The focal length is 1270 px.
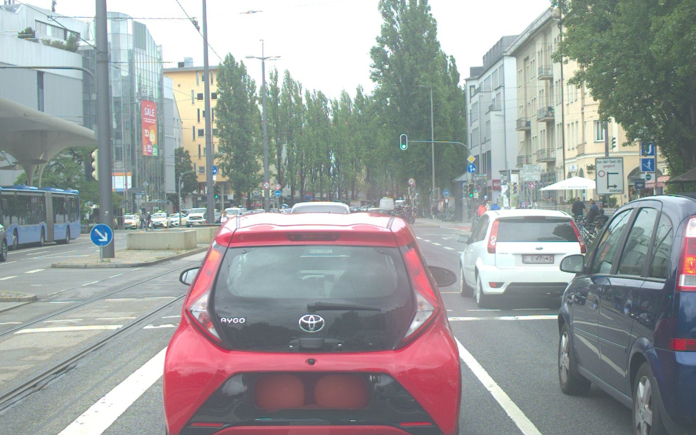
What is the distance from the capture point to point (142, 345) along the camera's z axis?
1378 centimetres

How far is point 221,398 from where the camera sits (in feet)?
21.1

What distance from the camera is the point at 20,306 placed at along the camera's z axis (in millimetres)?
19514

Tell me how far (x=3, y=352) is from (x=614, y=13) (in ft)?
119

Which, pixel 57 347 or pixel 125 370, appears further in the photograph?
pixel 57 347

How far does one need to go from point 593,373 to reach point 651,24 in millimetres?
30901

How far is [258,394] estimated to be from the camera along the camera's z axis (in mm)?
6495

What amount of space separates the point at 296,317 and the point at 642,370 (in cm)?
240

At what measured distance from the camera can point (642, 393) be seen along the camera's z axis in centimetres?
777

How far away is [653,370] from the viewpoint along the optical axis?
754 centimetres

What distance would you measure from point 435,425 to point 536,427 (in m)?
2.35

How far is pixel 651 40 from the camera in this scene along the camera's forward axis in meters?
39.4

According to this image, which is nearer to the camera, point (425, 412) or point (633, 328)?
point (425, 412)

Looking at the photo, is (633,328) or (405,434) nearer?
(405,434)

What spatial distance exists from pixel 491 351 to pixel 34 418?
5.55 metres

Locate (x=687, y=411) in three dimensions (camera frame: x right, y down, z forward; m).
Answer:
(1.86, 1.06, 6.94)

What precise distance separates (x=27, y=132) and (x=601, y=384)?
2923 inches

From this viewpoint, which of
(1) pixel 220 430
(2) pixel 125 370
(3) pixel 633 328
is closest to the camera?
(1) pixel 220 430

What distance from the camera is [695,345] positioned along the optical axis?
675 centimetres

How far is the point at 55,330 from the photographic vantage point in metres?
15.5

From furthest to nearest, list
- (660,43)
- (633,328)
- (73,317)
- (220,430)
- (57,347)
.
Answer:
(660,43) → (73,317) → (57,347) → (633,328) → (220,430)

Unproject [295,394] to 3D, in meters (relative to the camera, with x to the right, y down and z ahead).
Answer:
(-0.27, 0.90, 6.48)

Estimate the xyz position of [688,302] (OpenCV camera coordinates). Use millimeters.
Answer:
(1868, 461, 6961)
